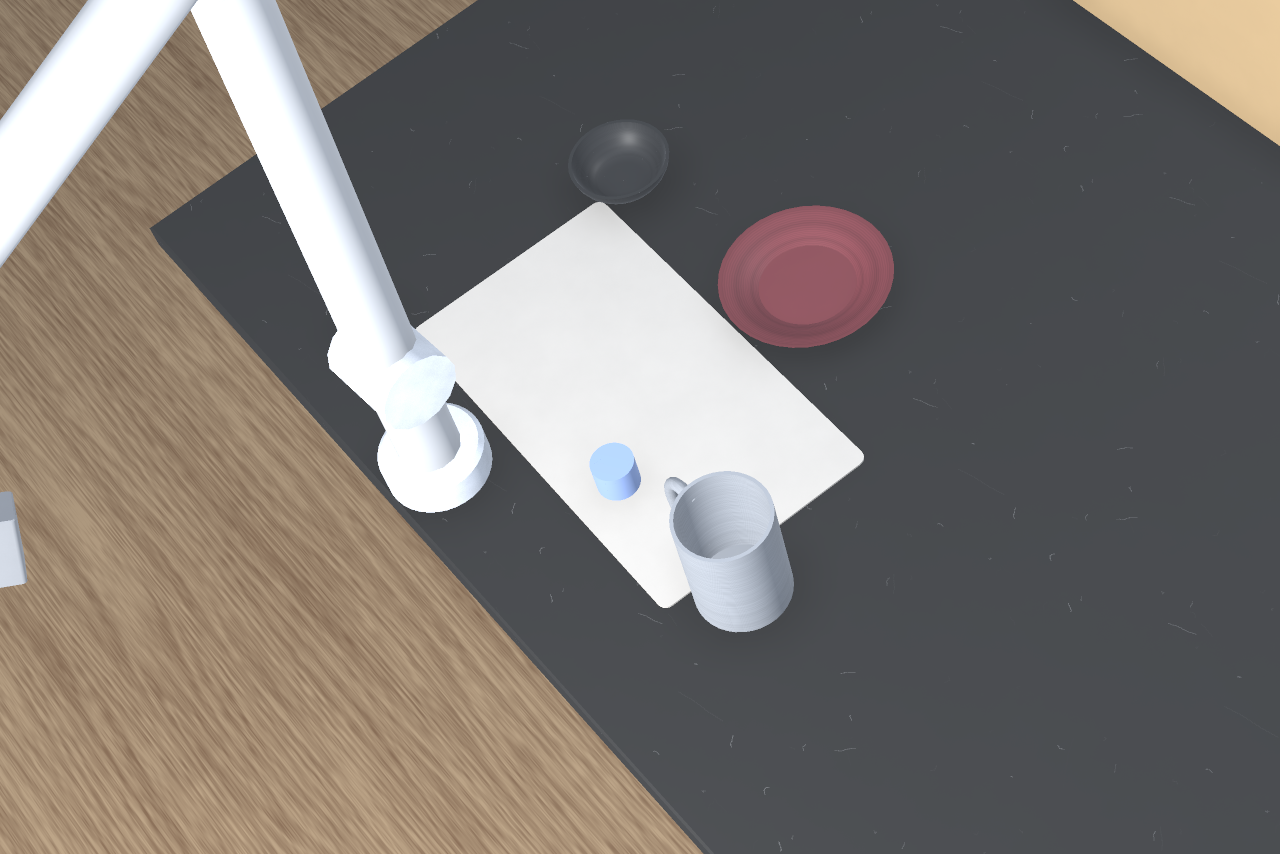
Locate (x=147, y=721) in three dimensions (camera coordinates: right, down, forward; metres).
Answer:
(-0.548, 0.328, 2.608)

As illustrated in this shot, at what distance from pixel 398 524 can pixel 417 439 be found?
0.867m

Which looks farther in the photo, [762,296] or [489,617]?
[489,617]

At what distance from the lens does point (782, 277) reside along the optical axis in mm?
1952

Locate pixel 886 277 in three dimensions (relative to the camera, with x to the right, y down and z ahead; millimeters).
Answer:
(202, -122, 1917)

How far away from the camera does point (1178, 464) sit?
1789 millimetres

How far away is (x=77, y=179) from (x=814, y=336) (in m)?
1.506

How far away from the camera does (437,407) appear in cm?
180.4

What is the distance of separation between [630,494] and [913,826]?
0.364 m

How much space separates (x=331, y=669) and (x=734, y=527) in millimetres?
926

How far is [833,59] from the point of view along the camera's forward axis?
2083mm

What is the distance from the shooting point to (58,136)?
1424 mm

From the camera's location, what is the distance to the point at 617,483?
1.844 meters

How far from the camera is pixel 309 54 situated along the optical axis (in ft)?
10.302

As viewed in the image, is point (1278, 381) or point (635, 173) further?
point (635, 173)

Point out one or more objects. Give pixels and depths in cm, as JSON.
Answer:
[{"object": "bowl", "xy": [619, 161], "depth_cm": 205.6}, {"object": "plate", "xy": [805, 276], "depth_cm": 194.8}]

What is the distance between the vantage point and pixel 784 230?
196.9 cm

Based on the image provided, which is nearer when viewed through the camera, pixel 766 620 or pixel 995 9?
pixel 766 620
